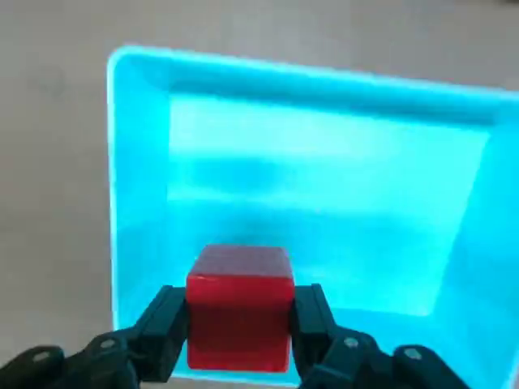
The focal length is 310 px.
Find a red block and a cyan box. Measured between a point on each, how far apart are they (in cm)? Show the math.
Red block: at (240, 305), depth ≈ 12.5 cm
Cyan box: at (138, 161), depth ≈ 23.7 cm
Difference across the image ≈ 11.0 cm
Depth difference = 23.7 - 12.5 = 11.2 cm
Straight-line distance = √(difference across the image² + depth difference²) = √(11.0² + 11.2²) = 15.7 cm
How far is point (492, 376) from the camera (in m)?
0.266
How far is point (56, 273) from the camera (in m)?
0.335
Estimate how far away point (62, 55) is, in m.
0.273
